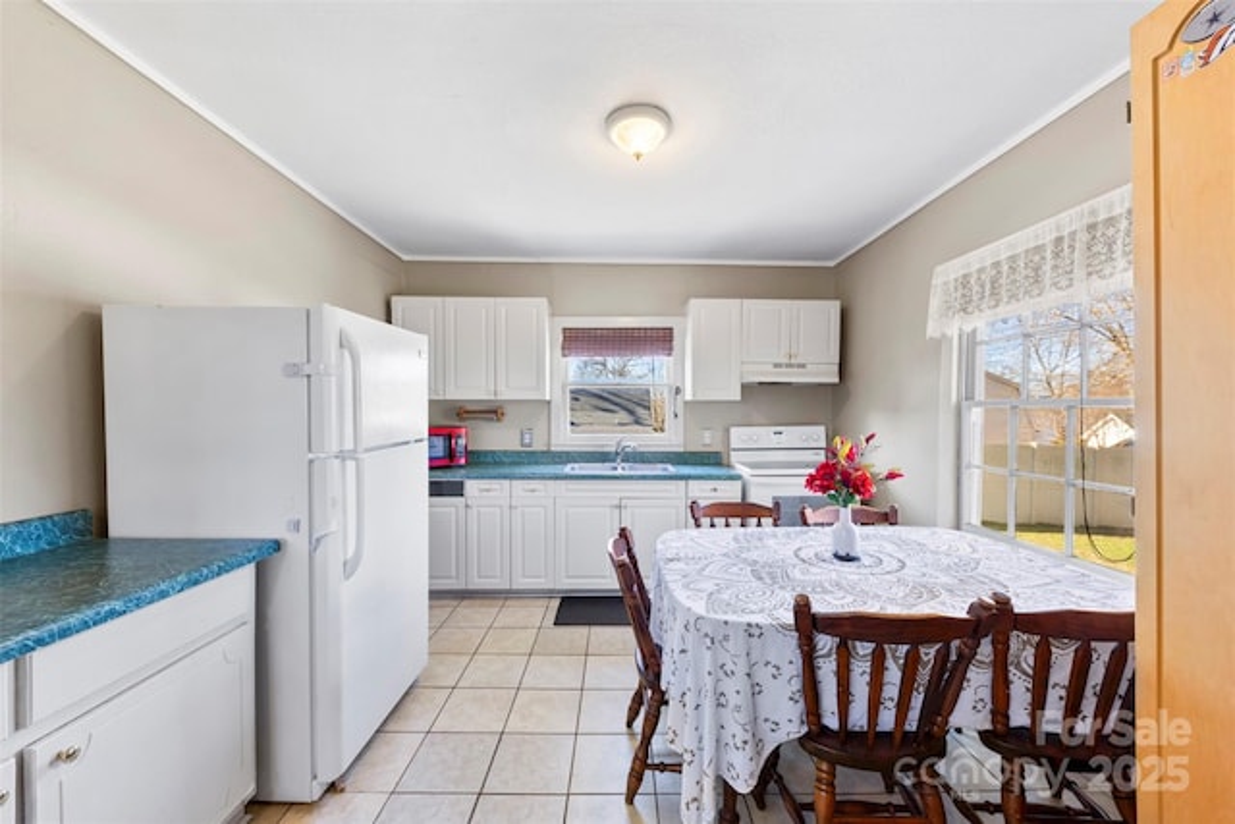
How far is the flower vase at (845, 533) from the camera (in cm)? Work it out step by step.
Edges: (842, 506), (846, 561)
Actual span ≈ 20.8 cm
Apparent span = √((846 - 842)² + (561 - 506)²) = 55 px
Focal length ≈ 510 px
Distance from the camera = focal length · actual span / apparent span = 510 · 20.8 / 55 = 192.9 cm
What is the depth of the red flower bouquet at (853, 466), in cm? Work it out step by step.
Edges: (804, 487), (876, 434)
Actual span ≈ 33.2 cm
Apparent span = √((876 - 804)² + (487 - 434)²) = 89 px
Distance from the camera = focal length · actual span / apparent span = 510 · 33.2 / 89 = 190.2 cm
